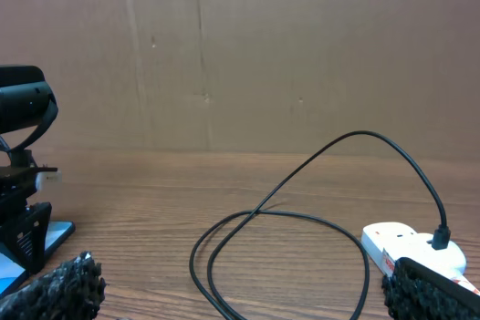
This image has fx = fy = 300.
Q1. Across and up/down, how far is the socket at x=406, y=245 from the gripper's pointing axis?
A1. 16.2 cm to the right, then 13.4 cm down

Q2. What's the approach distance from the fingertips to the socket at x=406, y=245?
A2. 17.1 cm

